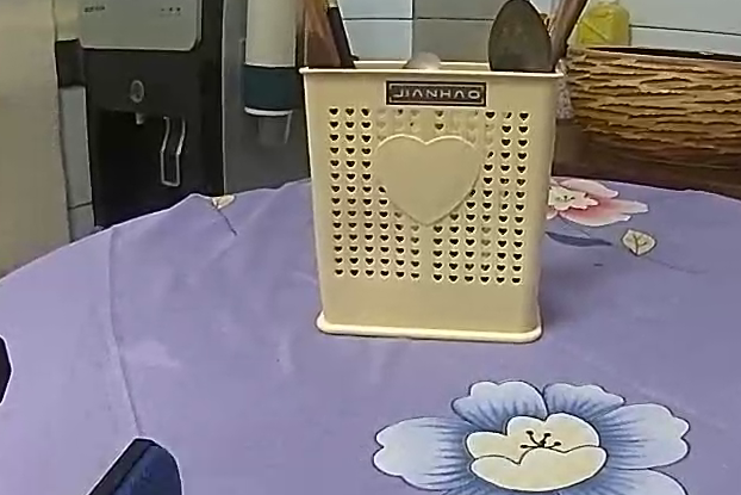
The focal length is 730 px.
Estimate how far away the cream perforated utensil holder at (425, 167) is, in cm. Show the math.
True span: about 13.0 cm
Edge pixels: (313, 194), (546, 205)
Span in pixels = sqrt((546 - 313)^2 + (205 - 194)^2) = 233 px
Distance from the camera = focal length * true span / span in pixels = 730 * 13.0 / 233 = 40.7 cm
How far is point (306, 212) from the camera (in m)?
0.65
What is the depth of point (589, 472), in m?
0.29
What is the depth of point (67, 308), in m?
0.44
